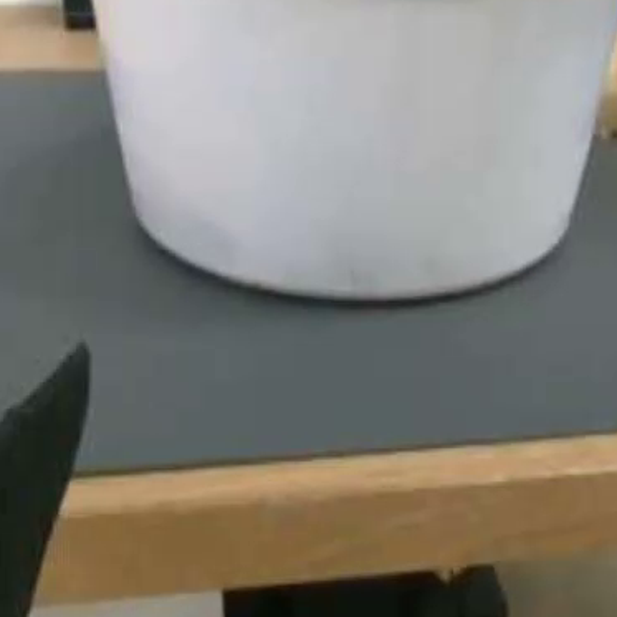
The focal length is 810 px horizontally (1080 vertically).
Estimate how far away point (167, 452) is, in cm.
24.0
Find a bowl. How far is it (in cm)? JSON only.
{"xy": [359, 80], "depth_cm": 26.0}
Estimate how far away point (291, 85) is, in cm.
26.1
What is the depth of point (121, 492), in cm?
22.8
